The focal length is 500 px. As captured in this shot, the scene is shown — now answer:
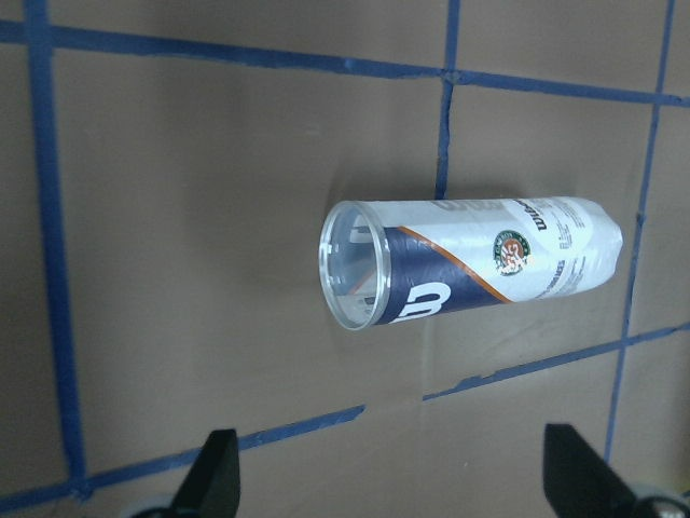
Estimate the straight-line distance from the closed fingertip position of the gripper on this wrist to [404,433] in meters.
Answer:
0.247

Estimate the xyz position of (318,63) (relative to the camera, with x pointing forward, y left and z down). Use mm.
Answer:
(303, 19, -118)

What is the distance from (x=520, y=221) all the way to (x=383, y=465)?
0.215m

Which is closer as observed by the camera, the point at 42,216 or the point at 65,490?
the point at 42,216

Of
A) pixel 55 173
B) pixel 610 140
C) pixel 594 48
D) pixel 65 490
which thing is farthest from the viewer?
pixel 610 140

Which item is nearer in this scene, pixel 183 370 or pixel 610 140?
pixel 183 370

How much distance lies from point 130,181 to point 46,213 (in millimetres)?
43

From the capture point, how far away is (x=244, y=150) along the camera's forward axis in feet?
0.959

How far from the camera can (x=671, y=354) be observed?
55.6 centimetres

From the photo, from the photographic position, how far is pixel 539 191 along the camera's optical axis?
410mm

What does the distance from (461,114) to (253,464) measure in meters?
0.283

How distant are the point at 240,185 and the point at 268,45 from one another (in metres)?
0.081

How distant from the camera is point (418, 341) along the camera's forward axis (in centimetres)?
38.2

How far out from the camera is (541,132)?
0.399 meters

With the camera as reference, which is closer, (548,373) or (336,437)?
(336,437)

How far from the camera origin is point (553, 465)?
13.9cm

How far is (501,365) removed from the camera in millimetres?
430

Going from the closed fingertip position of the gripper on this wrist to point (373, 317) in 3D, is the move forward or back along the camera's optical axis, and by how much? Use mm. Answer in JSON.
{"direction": "forward", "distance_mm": 117}

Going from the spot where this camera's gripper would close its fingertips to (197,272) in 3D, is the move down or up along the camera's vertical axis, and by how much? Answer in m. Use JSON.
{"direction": "up", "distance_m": 0.050}

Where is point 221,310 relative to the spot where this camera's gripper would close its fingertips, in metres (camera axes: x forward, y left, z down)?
(0.144, 0.090, -0.027)

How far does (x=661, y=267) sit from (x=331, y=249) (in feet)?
1.271

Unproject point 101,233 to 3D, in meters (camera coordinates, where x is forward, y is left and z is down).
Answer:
(0.266, 0.132, -0.013)

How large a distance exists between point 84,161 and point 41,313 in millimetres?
82

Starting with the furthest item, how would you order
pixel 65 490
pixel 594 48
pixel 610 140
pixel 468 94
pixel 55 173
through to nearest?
pixel 610 140
pixel 594 48
pixel 468 94
pixel 65 490
pixel 55 173

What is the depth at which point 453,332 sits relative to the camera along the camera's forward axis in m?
0.396

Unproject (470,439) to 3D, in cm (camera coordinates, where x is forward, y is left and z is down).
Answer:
(43.0, -10.4, 15.7)

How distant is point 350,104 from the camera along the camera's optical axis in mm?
318
